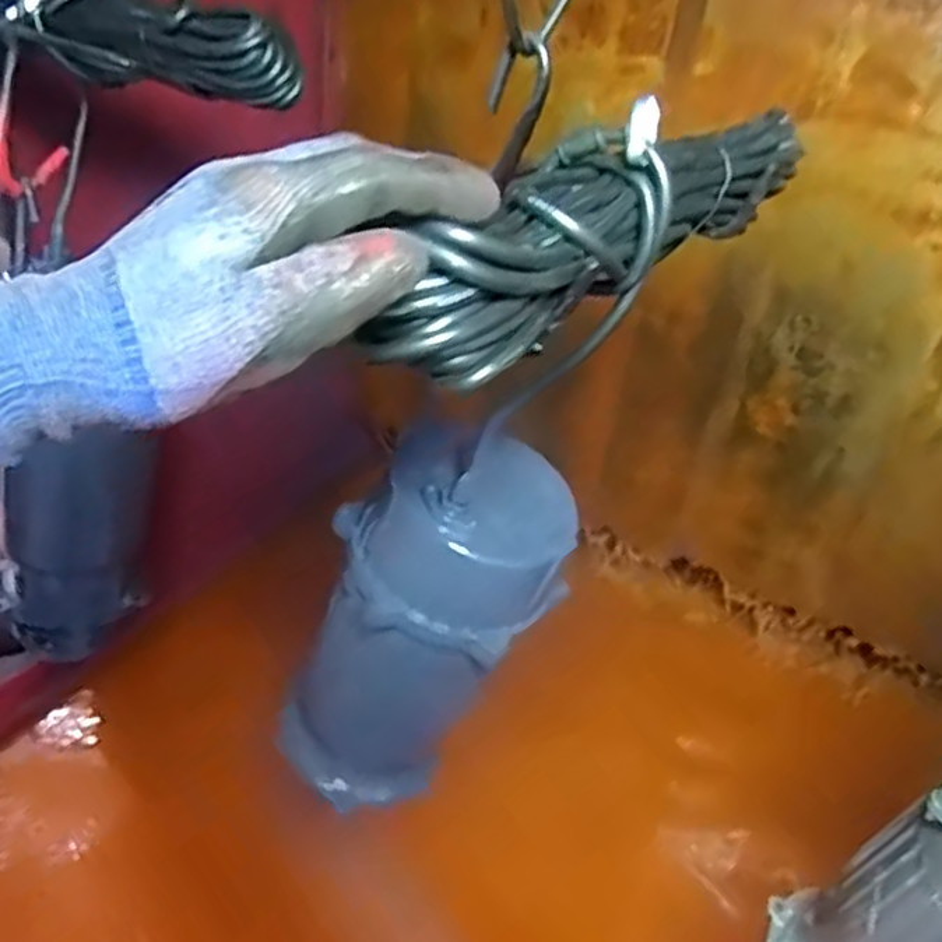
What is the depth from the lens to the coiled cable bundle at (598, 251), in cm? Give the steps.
Edges: (366, 355), (782, 112)
Actual span parallel to the image plane ≈ 23.7 cm
Span in the image = √((782 - 366)² + (355 - 112)²) = 482 px
Focal length ≈ 900 px
Distance from the camera = focal length · actual span / span in the image = 900 · 23.7 / 482 = 44.3 cm
